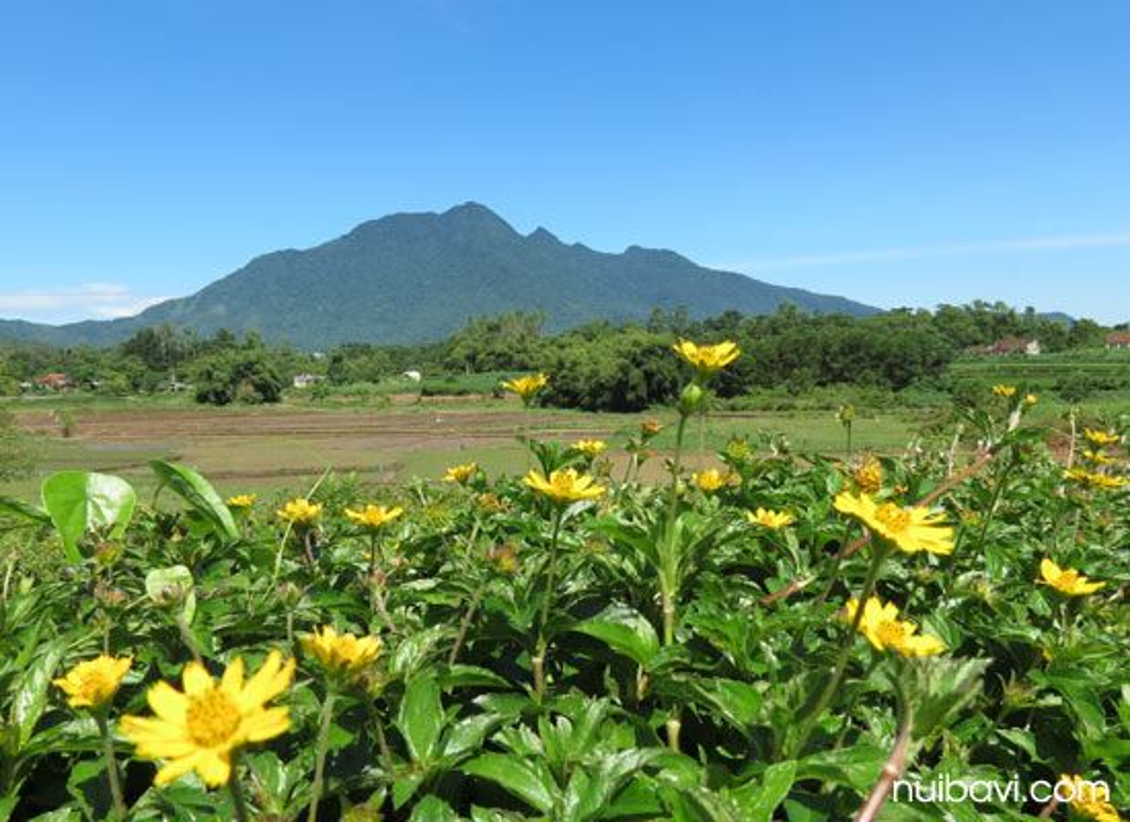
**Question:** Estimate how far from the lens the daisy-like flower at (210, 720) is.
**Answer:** 0.122 meters

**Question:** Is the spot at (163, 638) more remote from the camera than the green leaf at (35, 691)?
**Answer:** yes

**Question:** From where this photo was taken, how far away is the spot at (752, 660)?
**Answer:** 0.192 meters

